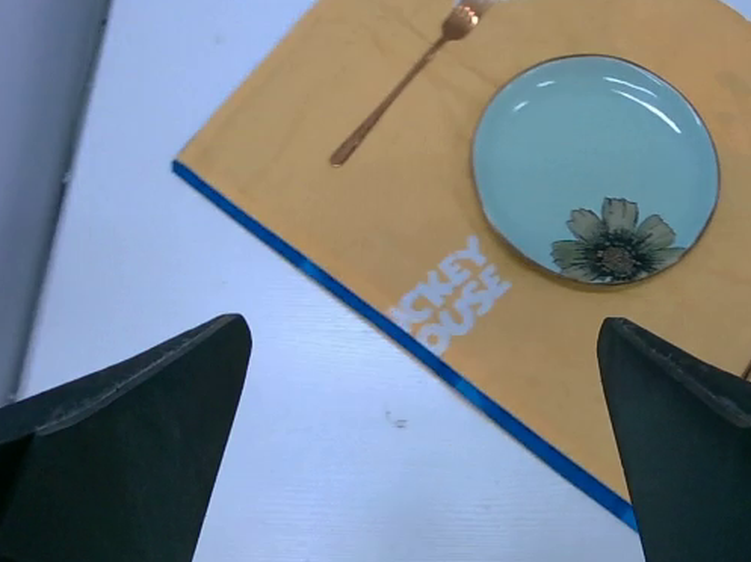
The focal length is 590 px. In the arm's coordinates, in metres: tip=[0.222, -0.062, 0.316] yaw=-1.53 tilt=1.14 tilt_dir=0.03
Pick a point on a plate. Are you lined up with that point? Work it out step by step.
Plate: pixel (596, 168)
Spot straight below the gripper: (429, 385)
Offset right in the image ≈ 0.133 m
Offset up in the image ≈ 0.175 m
Image right, in the arm's axes = (cos(yaw), sin(yaw)) = (cos(-1.53), sin(-1.53)) = (0.041, -0.999)
Image up, in the arm's axes = (-sin(yaw), cos(yaw)) = (0.999, 0.041)
Move = offset right × image right + offset up × image up = 0.133 × (0.041, -0.999) + 0.175 × (0.999, 0.041) = (0.180, -0.126) m
New position = tip + move = (0.222, -0.062) + (0.180, -0.126) = (0.402, -0.188) m
Distance to move = √(0.180² + (-0.126)²) = 0.220 m
Lined up (within 0.02 m)? 0.220 ≥ 0.02, so no
